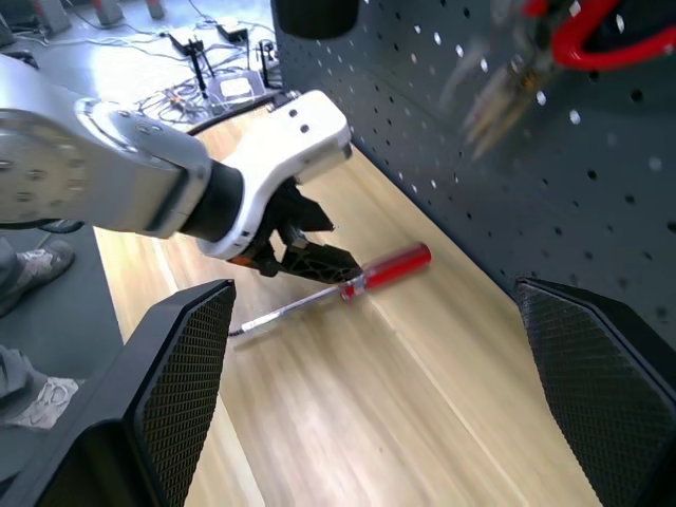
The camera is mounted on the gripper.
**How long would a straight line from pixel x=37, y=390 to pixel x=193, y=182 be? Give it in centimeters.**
About 101.9 cm.

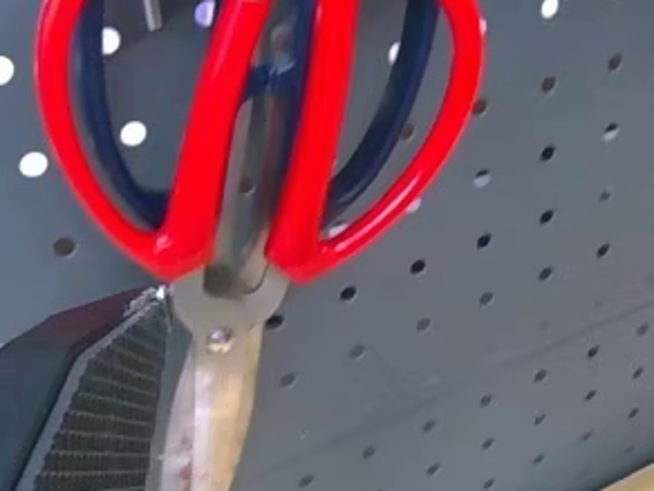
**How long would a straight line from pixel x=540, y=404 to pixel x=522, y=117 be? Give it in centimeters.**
About 13.8 cm.

